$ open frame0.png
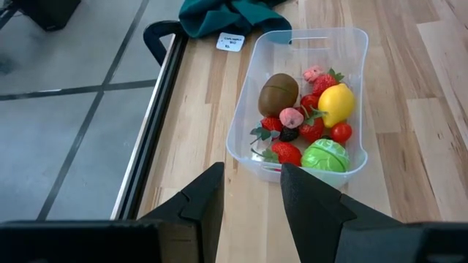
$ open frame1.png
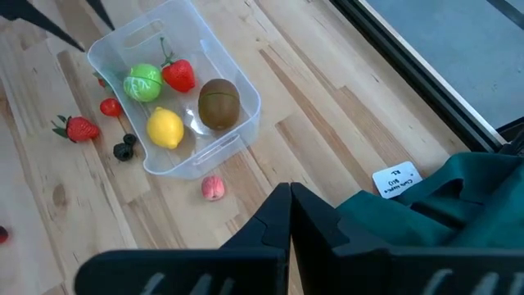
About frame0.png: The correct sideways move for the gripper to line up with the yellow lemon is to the right.
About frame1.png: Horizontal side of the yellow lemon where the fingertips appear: right
